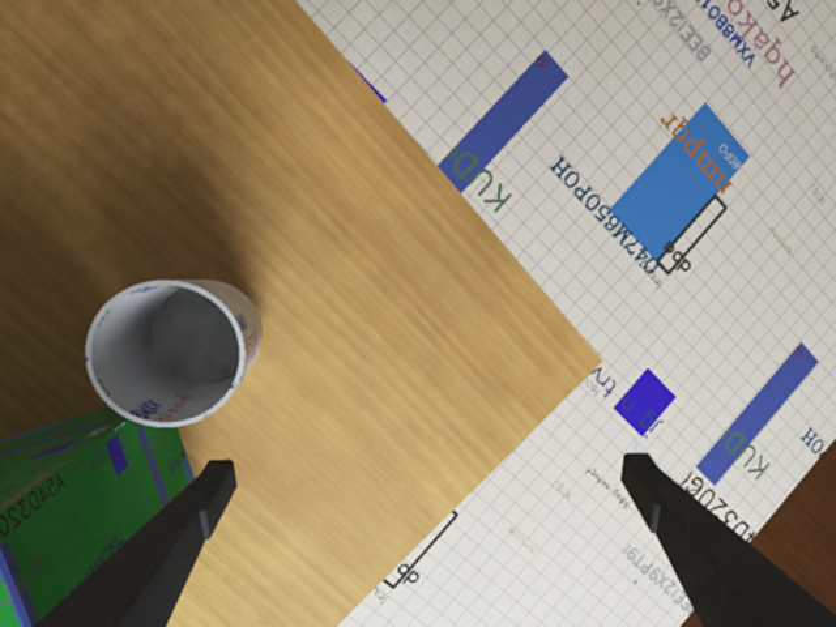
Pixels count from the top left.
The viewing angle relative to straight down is 11 degrees.
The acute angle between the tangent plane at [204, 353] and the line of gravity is 90 degrees.
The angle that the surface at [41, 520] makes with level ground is 90 degrees.
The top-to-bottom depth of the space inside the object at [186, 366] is 5.4 cm.
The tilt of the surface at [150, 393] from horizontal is 89 degrees.
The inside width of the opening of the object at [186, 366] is 4.4 cm.
